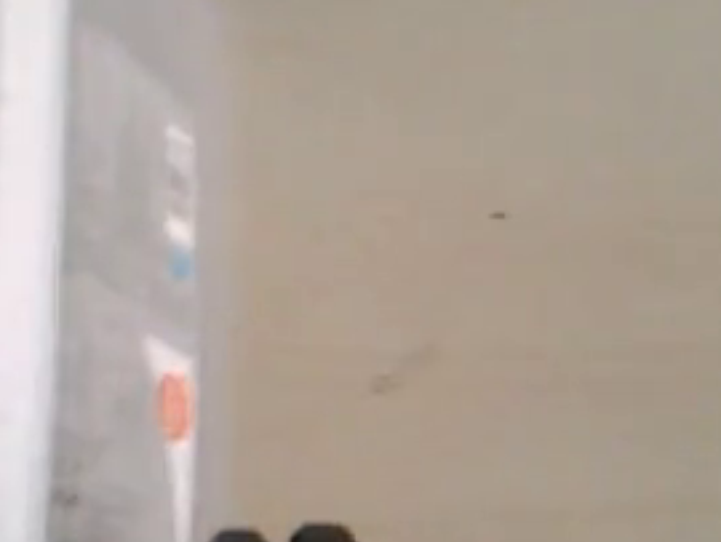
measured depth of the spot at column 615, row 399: 0.163 metres
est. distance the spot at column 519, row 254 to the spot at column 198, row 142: 0.054 metres
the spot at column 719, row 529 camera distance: 0.153 metres
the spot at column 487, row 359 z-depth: 0.171 metres
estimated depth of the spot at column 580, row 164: 0.175 metres
